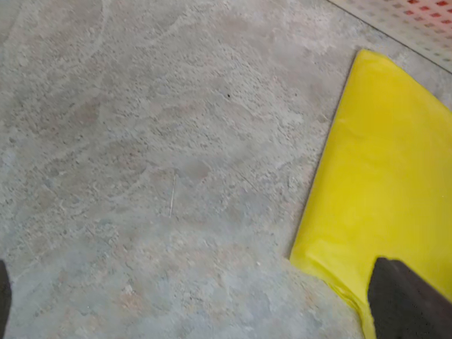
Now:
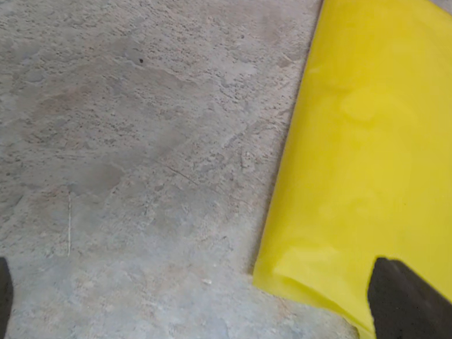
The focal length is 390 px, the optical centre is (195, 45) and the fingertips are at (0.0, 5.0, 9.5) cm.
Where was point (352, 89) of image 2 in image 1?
[366, 137]
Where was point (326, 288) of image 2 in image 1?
[342, 274]
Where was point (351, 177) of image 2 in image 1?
[365, 204]
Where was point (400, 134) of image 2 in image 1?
[400, 179]
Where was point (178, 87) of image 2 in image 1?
[250, 120]
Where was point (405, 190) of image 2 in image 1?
[402, 219]
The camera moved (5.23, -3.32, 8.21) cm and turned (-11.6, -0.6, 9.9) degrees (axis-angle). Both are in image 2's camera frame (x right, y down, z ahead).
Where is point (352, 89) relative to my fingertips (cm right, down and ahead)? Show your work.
Same point in image 1: (366, 137)
Lens distortion: small, but non-square pixels can throw off triangulation
Depth by eye ~ 20.3 cm
Right of the camera ~ 8.2 cm
Down from the camera ~ 2.1 cm
From the fingertips = (right, down, depth) - fingertips = (8.2, 2.1, 20.3) - (0.0, 5.0, 9.5) = (8.2, -2.9, 10.8) cm
Between the fingers? no
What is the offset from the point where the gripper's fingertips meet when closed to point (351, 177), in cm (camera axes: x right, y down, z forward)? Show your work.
Same point in image 1: (365, 204)
Lens distortion: small
Corrected for the turn = (365, 204) rotated by (11.6, 0.6, -9.9) degrees = (378, 89)
Shift in y = 89 - 177 = -88 px
Pixels from centre = 89 - 45 = 44 px
Depth = (focal length * move down - pixels from centre * move ahead) / shift = (390 * (-3.32) - 44 * 8.21) / (-88) = (-1294.8 - 361.24) / (-88) = -1656.04 / (-88) = 18.8 cm
Right of the camera ~ 7.5 cm
Down from the camera ~ 6.0 cm
From the fingertips = (right, down, depth) - fingertips = (7.5, 6.0, 18.8) - (0.0, 5.0, 9.5) = (7.5, 1.0, 9.3) cm
Between the fingers? no
